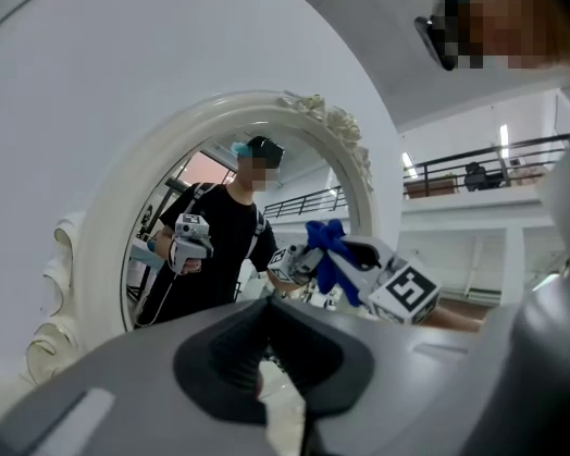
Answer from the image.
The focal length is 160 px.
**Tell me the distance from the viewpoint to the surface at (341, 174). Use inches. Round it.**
About 15in from the camera.

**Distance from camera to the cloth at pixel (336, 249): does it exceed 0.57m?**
no

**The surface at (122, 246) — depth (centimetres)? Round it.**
About 14cm.

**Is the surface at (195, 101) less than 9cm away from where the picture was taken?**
no

